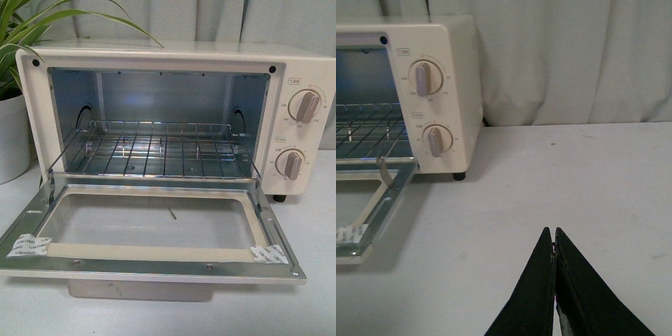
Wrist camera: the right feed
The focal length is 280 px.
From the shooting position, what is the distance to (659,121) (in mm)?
555

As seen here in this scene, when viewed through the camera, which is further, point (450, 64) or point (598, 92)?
point (598, 92)

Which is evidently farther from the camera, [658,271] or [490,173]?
[490,173]

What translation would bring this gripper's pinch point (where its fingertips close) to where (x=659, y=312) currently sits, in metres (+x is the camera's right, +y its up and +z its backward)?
(0.116, -0.098, -0.123)

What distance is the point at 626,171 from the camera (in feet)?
1.35

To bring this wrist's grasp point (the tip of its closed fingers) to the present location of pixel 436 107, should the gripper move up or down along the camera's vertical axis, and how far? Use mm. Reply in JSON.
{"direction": "up", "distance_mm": 93}

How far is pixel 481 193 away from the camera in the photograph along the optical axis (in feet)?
1.24

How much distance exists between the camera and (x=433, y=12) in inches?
17.69

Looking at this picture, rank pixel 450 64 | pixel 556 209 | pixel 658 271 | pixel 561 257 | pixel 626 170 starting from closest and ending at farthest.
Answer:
pixel 561 257, pixel 658 271, pixel 450 64, pixel 556 209, pixel 626 170

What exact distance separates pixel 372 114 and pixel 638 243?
48.4 centimetres

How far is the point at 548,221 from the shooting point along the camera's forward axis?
0.33 m

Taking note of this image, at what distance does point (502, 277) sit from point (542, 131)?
1.117ft

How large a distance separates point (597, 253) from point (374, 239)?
21.6cm

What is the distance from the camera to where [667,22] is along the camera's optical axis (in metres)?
0.44

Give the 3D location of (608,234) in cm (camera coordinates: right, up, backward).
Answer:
(11.7, -7.4, -30.2)

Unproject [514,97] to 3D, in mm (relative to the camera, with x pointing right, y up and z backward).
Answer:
(20, 132, -524)

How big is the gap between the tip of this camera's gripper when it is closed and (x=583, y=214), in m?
0.25

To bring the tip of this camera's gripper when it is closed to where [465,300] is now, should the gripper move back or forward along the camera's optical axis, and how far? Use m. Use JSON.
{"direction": "forward", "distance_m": 0.145}

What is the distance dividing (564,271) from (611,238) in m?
0.25

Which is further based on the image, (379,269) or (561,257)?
(379,269)

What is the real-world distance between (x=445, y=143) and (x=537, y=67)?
9.48 inches

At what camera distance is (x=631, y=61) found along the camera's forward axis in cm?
47.4

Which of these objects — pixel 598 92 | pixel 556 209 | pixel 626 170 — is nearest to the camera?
pixel 556 209

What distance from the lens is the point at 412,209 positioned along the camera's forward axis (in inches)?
14.04

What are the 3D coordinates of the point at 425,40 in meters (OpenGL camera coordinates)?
(-0.079, 0.130, -0.290)

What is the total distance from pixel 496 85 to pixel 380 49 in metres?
0.24

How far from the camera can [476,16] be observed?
450 mm
